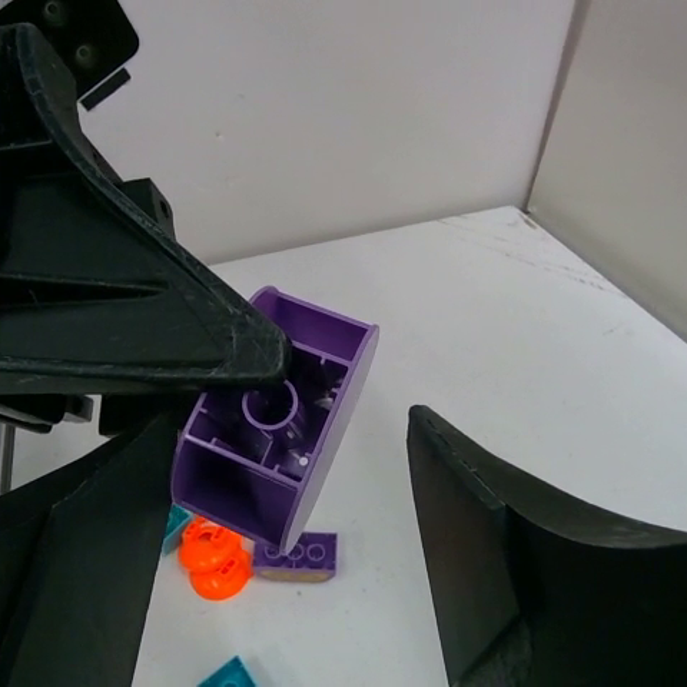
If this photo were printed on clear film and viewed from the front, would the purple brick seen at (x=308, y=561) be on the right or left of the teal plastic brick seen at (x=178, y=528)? Right
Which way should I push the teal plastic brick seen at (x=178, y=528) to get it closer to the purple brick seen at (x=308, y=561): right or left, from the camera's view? Right
